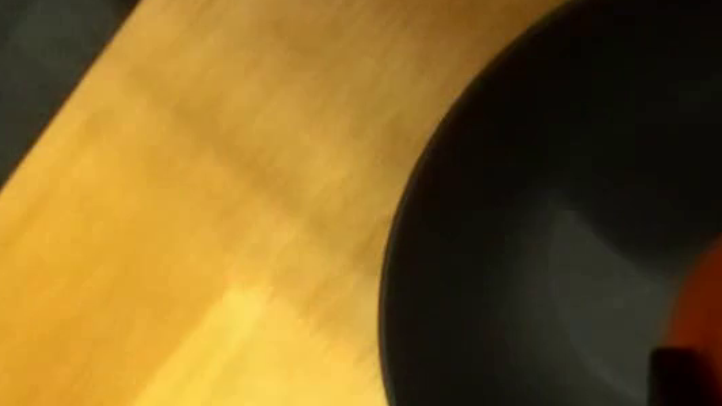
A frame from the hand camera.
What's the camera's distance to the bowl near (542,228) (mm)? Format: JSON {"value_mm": 283}
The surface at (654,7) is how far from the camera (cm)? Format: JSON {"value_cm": 22.4}
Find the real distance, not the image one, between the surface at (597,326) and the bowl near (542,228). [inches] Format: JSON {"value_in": 1.4}
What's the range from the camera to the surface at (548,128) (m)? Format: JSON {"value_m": 0.265}
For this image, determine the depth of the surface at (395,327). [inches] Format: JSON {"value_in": 10.0}
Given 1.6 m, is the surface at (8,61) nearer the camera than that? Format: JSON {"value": true}
